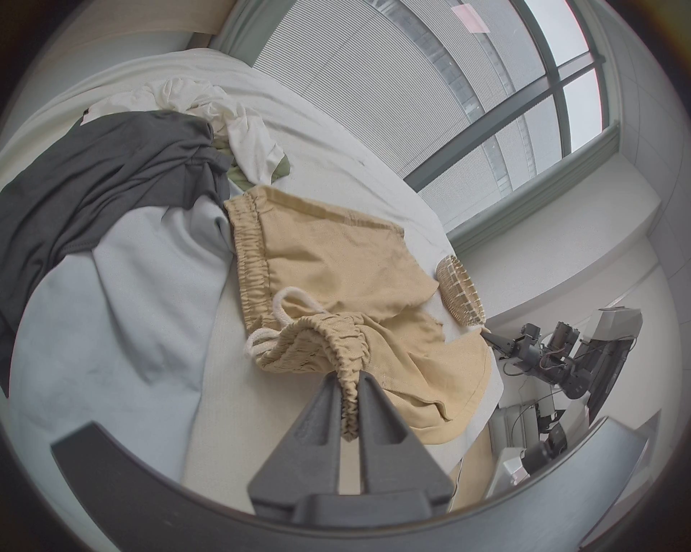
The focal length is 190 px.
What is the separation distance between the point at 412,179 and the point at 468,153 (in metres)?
0.475

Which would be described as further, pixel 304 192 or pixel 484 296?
pixel 484 296

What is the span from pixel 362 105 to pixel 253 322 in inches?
52.20

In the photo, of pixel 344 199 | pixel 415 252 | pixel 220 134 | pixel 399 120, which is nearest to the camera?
pixel 220 134

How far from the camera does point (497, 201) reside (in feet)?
4.761

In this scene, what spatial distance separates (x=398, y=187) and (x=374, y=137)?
0.498 metres

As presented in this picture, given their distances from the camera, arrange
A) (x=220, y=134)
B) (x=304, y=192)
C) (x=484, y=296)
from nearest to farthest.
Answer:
(x=220, y=134) < (x=304, y=192) < (x=484, y=296)

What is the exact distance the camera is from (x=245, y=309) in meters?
0.159

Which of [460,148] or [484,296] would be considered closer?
[460,148]

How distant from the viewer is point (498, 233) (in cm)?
159.4

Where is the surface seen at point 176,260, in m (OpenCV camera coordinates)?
(-0.142, -0.014, 0.123)

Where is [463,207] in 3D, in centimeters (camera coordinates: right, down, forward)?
(111.9, -66.2, 151.7)

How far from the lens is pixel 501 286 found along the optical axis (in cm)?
155.8

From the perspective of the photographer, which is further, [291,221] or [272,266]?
[291,221]

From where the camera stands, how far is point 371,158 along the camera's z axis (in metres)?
0.887

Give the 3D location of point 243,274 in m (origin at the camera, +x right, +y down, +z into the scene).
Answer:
(-0.096, -0.003, 0.162)

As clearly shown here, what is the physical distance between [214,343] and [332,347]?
0.124 m

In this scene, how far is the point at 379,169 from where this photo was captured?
2.740ft

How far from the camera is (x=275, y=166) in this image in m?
0.264

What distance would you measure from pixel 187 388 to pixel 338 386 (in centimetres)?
12.5

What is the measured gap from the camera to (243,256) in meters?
0.163

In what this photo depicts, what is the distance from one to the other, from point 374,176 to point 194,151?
0.653 metres

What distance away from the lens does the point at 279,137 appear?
0.350 m
